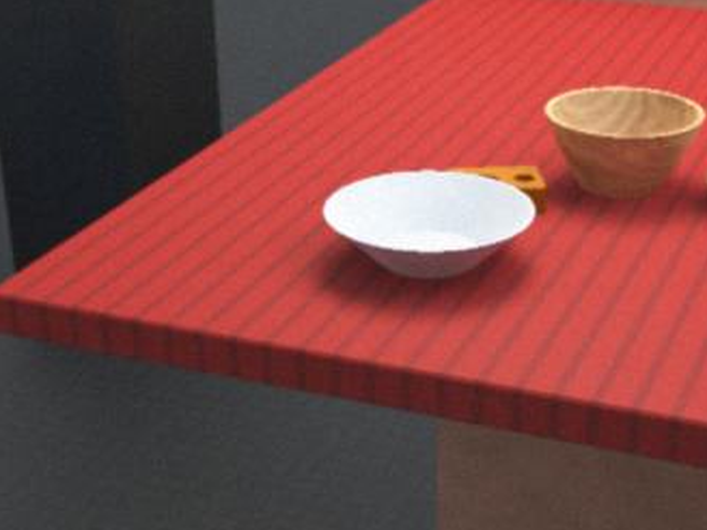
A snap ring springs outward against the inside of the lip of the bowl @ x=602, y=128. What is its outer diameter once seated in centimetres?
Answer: 11.2 centimetres
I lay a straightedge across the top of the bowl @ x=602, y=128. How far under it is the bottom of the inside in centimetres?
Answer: 5.6 centimetres
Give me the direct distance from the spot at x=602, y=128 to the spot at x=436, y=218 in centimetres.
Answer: 19.8 centimetres
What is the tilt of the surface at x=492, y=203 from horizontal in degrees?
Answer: 44°
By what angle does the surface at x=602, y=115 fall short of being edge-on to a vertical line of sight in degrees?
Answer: 24°
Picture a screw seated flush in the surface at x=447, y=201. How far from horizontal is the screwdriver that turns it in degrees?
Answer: 46°
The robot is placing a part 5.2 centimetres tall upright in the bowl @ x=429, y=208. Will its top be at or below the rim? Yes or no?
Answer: No
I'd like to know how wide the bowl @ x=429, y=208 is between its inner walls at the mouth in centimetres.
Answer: 13.9 centimetres
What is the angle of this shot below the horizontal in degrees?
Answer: 24°
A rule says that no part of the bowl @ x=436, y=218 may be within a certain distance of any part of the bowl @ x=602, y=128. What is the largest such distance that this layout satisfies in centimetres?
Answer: 7.9 centimetres
